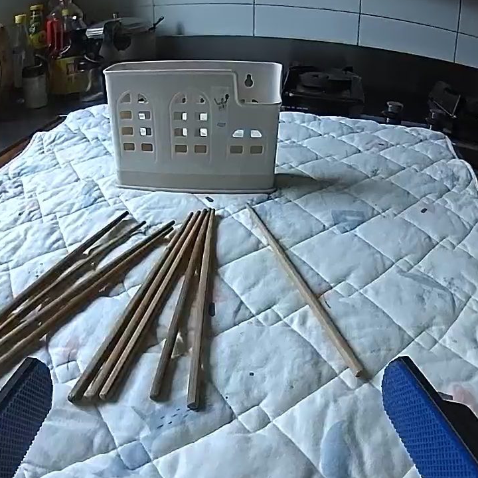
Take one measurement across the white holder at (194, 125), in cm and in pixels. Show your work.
Actual size ≈ 18.3 cm
Edges: (112, 125), (277, 128)
Apparent size = √((277 − 112)² + (128 − 125)²) = 165 px
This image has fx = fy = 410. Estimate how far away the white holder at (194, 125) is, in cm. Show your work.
Depth = focal length × actual size ÷ apparent size = 410 × 18.3 ÷ 165 = 45.5 cm
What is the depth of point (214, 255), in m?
0.363
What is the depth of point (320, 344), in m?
0.276
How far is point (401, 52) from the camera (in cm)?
105.6
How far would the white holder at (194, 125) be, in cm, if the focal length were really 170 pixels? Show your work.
Depth = focal length × actual size ÷ apparent size = 170 × 18.3 ÷ 165 = 18.9 cm
